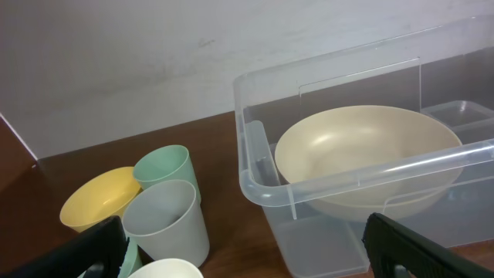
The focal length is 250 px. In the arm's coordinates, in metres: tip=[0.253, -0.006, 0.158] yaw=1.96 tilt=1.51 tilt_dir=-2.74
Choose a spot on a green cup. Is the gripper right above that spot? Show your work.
Green cup: at (165, 165)
Where the gripper would land: below the image
Gap right in the image ≈ -0.146 m
Gap up in the image ≈ 0.229 m
Image right, in the arm's axes = (cos(yaw), sin(yaw)) = (cos(1.96), sin(1.96)) = (-0.379, 0.925)
Image up, in the arm's axes = (-sin(yaw), cos(yaw)) = (-0.925, -0.379)
Move = gap right × image right + gap up × image up = -0.146 × (-0.379, 0.925) + 0.229 × (-0.925, -0.379) = (-0.156, -0.222) m
Goal = tip + move = (0.253, -0.006) + (-0.156, -0.222) = (0.097, -0.228) m
Distance to move = √((-0.156)² + (-0.222)²) = 0.271 m
Lined up (within 0.02 m)? 0.271 ≥ 0.02, so no
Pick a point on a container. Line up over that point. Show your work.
Container: at (421, 72)
Where the gripper would land: below the image
Gap right in the image ≈ 0.259 m
Gap up in the image ≈ 0.326 m
Image right, in the arm's axes = (cos(yaw), sin(yaw)) = (cos(1.96), sin(1.96)) = (-0.379, 0.925)
Image up, in the arm's axes = (-sin(yaw), cos(yaw)) = (-0.925, -0.379)
Move = gap right × image right + gap up × image up = 0.259 × (-0.379, 0.925) + 0.326 × (-0.925, -0.379) = (-0.400, 0.116) m
Goal = tip + move = (0.253, -0.006) + (-0.400, 0.116) = (-0.147, 0.110) m
Distance to move = √((-0.400)² + 0.116²) = 0.416 m
Already lined up (within 0.02 m)? 0.416 ≥ 0.02, so no
